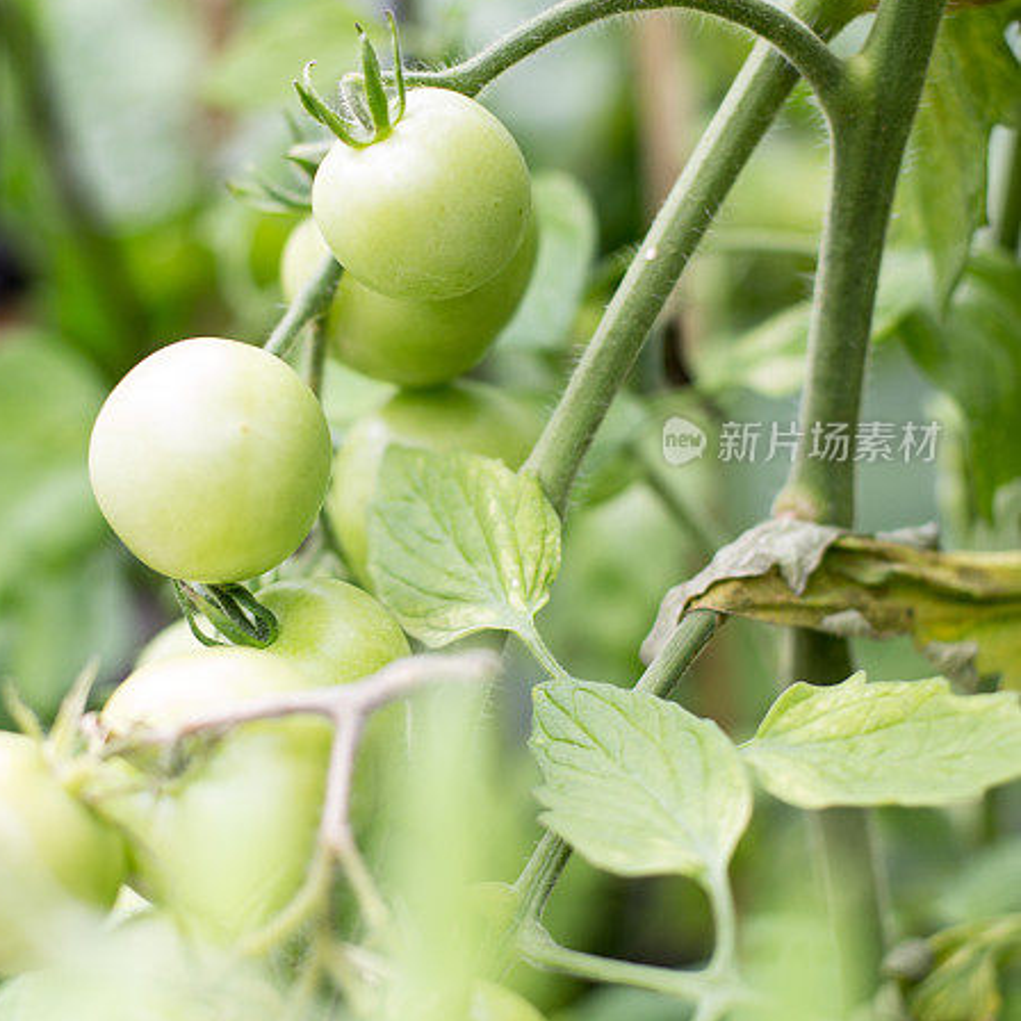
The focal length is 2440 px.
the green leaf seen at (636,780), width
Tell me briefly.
Best guess: 2.5 cm.
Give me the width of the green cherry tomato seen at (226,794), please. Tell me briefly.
About 4.0 cm, judging by the image.
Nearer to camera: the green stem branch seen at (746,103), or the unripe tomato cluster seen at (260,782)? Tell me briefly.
The unripe tomato cluster is closest.
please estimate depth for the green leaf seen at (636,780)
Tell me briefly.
About 34.9 cm.
